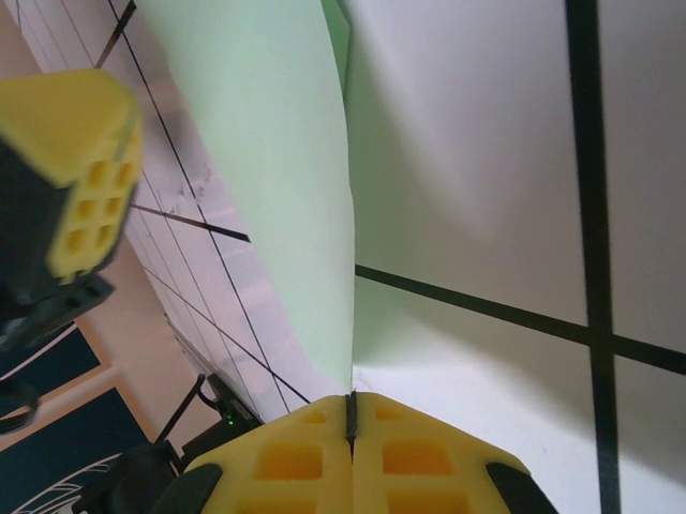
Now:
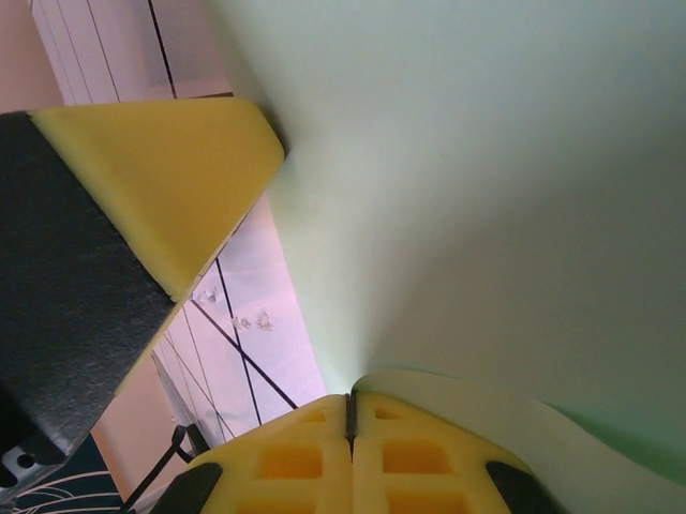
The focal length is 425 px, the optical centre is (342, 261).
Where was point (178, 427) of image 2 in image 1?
[198, 376]
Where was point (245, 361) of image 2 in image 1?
[212, 233]
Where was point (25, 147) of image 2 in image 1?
out of view
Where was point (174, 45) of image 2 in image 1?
out of view
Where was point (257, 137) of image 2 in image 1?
out of view
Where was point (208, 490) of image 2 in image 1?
on the gripper
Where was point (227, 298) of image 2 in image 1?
[187, 179]
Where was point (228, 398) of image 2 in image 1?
[218, 297]
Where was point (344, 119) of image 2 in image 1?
out of view
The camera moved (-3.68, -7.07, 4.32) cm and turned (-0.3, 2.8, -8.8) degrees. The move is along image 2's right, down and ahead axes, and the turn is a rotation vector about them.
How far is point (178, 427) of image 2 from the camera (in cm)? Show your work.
In image 1: (198, 376)
Lens distortion: small
Without the rotation = (198, 376) rotated by (0.3, -2.8, 8.8) degrees = (159, 350)
Shift in y = 350 - 427 = -77 px
Pixels from centre = 350 - 261 = 89 px
Depth = (focal length * move down - pixels from centre * move ahead) / shift = (425 * (-7.07) - 89 * 4.32) / (-77) = (-3004.75 - 384.48) / (-77) = -3389.23 / (-77) = 44.0 cm
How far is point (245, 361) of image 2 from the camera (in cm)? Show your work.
In image 1: (212, 233)
Lens distortion: small
Without the rotation = (212, 233) rotated by (0.3, -2.8, 8.8) degrees = (195, 209)
Shift in y = 209 - 361 = -152 px
Pixels from centre = 209 - 261 = -52 px
Depth = (focal length * move down - pixels from centre * move ahead) / shift = (425 * (-7.07) - (-52) * 4.32) / (-152) = (-3004.75 - (-224.64)) / (-152) = -2780.11 / (-152) = 18.3 cm
